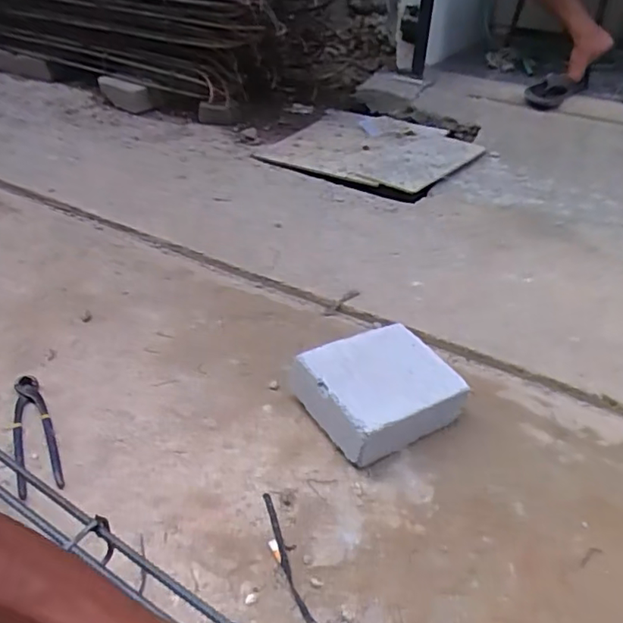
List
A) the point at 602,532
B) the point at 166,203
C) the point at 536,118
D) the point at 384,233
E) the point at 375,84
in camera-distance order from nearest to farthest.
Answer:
the point at 602,532 < the point at 384,233 < the point at 166,203 < the point at 536,118 < the point at 375,84

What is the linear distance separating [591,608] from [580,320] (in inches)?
21.75

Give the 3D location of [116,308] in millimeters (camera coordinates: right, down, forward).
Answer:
(-364, -5, 1061)

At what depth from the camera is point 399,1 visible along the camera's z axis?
6.268 feet

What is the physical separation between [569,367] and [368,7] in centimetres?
176.8

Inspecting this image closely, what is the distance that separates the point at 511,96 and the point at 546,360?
1281 millimetres

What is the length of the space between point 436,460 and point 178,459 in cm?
36.2

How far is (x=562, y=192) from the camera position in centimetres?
152.0

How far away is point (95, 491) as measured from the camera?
0.73 metres

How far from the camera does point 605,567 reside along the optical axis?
66.9cm

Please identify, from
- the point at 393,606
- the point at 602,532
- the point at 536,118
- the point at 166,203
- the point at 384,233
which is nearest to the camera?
the point at 393,606

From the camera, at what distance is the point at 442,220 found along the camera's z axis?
1359 millimetres

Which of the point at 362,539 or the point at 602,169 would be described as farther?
the point at 602,169

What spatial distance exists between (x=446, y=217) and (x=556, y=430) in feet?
2.18

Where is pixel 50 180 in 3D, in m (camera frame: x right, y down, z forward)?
(-0.701, -0.353, 1.526)

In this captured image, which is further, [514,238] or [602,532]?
[514,238]

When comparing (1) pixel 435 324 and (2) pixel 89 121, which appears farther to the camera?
(2) pixel 89 121

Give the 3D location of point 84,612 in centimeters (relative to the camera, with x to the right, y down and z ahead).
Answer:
(-12.3, 16.2, 30.7)

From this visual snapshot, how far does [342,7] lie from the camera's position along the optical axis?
6.711 feet

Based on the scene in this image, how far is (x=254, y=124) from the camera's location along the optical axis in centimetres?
188.1

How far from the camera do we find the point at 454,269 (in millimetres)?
1194

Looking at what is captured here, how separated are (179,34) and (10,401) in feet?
5.04

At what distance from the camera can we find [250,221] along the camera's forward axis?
4.449ft
